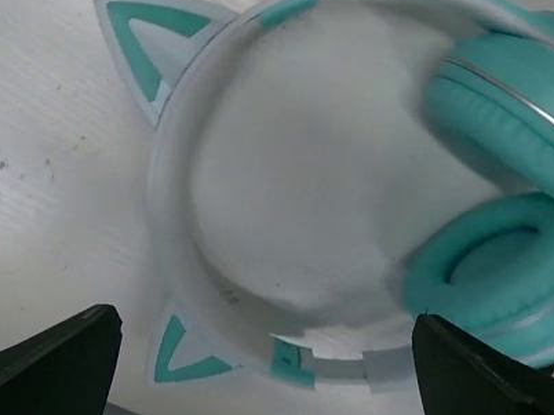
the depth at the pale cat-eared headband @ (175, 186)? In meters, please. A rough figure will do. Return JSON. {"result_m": 0.25}
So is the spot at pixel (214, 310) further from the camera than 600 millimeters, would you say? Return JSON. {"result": false}
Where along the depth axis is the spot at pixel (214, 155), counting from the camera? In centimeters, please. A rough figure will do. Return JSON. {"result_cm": 25}
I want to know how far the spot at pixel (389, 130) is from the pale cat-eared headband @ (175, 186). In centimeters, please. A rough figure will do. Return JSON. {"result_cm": 10}
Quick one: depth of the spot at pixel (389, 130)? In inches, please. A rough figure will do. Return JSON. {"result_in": 10}
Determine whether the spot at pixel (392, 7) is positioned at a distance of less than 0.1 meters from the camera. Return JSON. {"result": false}
